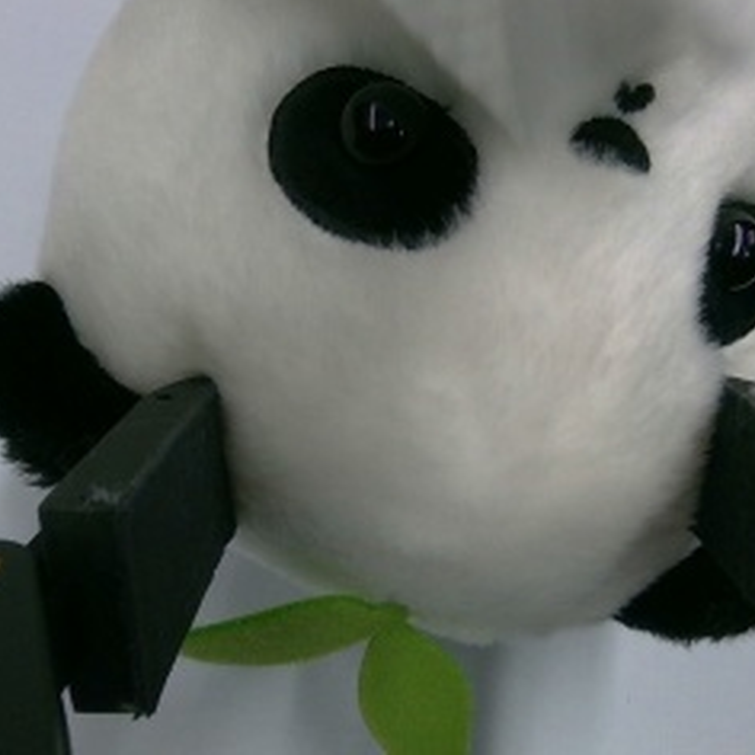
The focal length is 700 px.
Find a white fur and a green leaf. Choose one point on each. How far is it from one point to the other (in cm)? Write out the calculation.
White fur: at (471, 382), depth ≈ 7.9 cm
Green leaf: at (414, 686), depth ≈ 10.6 cm
Gap in the image plane ≈ 4.7 cm
Depth gap = 10.6 − 7.9 = 2.7 cm
Total distance = √(gap in the image plane² + depth gap²) = √(4.7² + 2.7²) = 5.4 cm
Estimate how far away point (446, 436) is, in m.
0.080
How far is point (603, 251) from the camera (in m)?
0.077
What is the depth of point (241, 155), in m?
0.082
